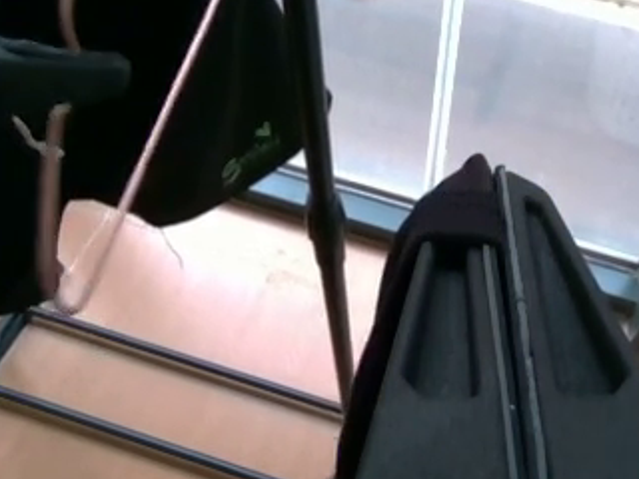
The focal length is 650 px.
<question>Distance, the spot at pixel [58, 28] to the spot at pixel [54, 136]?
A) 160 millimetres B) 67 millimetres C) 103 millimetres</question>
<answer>C</answer>
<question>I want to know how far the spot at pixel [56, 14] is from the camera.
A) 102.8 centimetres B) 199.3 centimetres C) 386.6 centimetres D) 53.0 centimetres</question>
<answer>D</answer>
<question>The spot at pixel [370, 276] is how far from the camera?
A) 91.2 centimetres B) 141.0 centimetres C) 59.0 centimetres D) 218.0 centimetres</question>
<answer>B</answer>
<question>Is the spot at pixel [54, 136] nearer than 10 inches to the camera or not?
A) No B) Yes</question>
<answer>A</answer>
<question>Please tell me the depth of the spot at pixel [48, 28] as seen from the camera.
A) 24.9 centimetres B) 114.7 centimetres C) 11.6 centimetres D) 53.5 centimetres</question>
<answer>D</answer>
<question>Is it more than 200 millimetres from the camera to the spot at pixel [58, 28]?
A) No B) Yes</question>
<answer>B</answer>
